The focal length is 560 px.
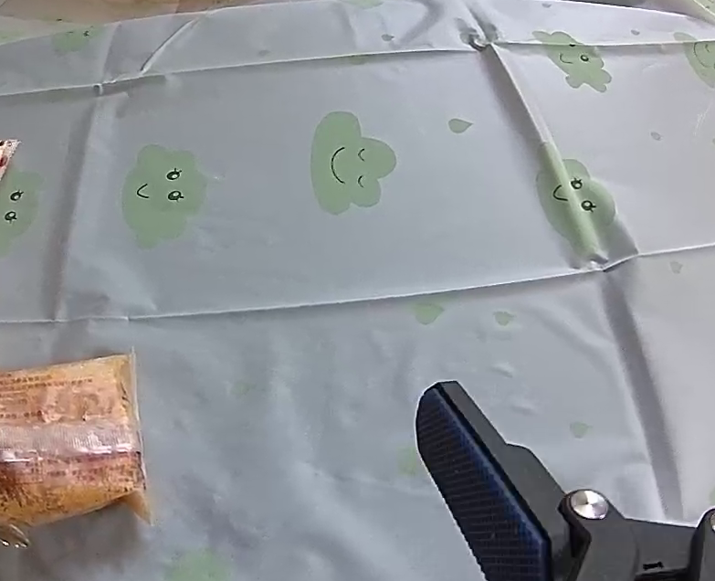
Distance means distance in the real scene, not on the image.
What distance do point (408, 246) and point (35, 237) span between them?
0.612ft

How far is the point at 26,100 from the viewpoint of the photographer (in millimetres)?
299

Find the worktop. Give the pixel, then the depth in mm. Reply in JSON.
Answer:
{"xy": [395, 225], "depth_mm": 266}

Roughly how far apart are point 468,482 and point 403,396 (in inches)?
5.02

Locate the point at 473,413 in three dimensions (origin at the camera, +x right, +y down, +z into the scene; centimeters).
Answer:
(2.3, 2.3, 10.4)

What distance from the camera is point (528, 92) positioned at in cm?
31.7

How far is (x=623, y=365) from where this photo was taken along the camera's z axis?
23.1 cm

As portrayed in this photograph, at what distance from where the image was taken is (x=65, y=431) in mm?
175

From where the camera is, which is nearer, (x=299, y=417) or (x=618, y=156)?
(x=299, y=417)

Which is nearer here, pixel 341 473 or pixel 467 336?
pixel 341 473

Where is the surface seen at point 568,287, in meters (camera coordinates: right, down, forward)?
(0.100, 0.001, 0.251)

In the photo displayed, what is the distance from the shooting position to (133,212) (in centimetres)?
26.3

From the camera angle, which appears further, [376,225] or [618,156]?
[618,156]

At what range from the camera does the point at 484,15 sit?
0.358 m

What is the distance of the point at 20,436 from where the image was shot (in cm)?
16.5

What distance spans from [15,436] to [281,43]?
28.2 centimetres

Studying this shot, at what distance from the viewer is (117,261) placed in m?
0.247

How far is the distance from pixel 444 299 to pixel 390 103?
12.6cm
